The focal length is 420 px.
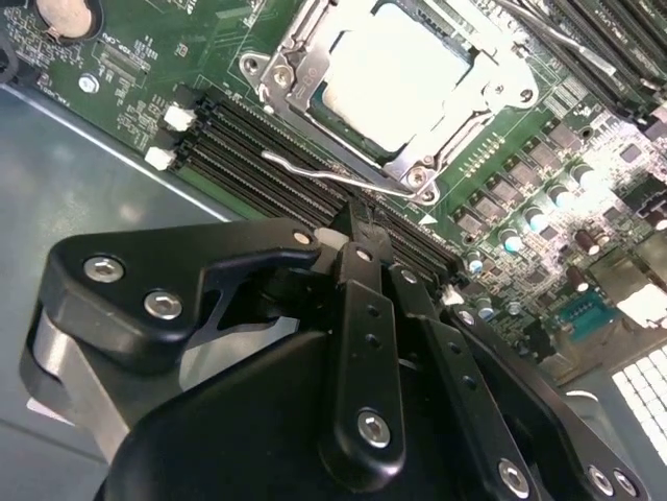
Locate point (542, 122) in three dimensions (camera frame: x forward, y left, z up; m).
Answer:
(0.167, -0.086, 0.051)

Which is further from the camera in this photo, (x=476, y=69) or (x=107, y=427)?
(x=476, y=69)

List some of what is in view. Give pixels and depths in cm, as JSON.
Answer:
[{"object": "closed cpu cover", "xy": [293, 64], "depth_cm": 15.7}, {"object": "locking lever", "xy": [335, 176], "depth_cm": 18.3}]

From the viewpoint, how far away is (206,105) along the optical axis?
160 millimetres

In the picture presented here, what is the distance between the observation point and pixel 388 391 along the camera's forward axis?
7.1 centimetres

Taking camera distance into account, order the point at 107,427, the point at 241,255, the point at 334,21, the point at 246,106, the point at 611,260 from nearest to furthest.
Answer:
the point at 107,427
the point at 241,255
the point at 334,21
the point at 246,106
the point at 611,260

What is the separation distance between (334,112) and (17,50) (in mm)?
131

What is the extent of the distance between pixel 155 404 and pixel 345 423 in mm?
30

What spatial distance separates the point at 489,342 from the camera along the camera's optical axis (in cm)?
11.0

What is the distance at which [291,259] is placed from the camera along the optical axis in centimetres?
10.4

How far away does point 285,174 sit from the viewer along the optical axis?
18.5 cm

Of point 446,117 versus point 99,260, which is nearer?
point 99,260

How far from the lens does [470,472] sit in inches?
2.55

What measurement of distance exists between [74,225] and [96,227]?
0.013 m

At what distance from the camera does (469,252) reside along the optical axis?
20.4 centimetres

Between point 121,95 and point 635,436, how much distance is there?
0.260m

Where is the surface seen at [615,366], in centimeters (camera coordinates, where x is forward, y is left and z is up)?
(19.4, -13.5, -5.6)

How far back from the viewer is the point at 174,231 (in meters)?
0.090
